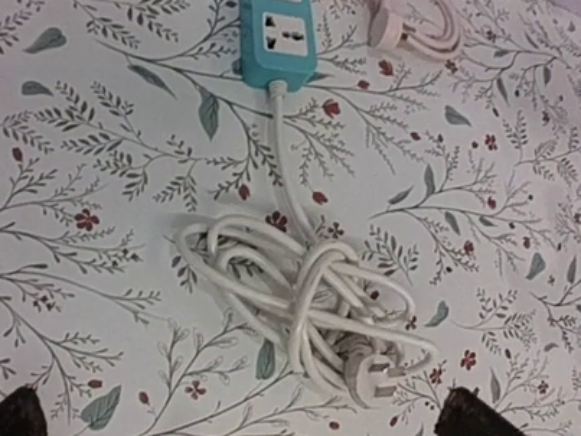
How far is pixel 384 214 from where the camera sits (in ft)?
1.231

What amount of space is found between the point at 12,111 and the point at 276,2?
0.680 feet

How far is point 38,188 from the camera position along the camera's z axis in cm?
28.3

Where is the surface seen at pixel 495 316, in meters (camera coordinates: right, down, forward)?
(0.178, 0.087, 0.398)

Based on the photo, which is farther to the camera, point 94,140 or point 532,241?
point 532,241

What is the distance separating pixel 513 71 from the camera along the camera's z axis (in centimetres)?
48.1

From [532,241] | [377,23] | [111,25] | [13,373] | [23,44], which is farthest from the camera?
[532,241]

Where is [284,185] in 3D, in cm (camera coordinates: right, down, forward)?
(-0.4, -2.3, 34.6)

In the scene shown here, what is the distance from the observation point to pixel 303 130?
0.364 m

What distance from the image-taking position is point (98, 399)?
0.272 m

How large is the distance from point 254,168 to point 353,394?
16.6 centimetres

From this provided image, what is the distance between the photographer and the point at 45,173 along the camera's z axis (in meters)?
0.286

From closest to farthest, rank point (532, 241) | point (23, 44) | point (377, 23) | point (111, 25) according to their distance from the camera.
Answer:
point (23, 44) → point (111, 25) → point (377, 23) → point (532, 241)

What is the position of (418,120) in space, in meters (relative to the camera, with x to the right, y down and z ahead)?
(0.112, -0.082, 0.409)

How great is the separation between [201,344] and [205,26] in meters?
0.232

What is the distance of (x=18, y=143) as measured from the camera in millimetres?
282

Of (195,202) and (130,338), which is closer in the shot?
(130,338)

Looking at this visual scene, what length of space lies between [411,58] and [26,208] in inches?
13.51

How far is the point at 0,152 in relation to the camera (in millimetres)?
277

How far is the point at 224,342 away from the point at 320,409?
84 millimetres

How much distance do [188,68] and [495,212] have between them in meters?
0.293

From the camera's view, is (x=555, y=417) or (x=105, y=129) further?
(x=555, y=417)

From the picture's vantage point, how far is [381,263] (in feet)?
1.197
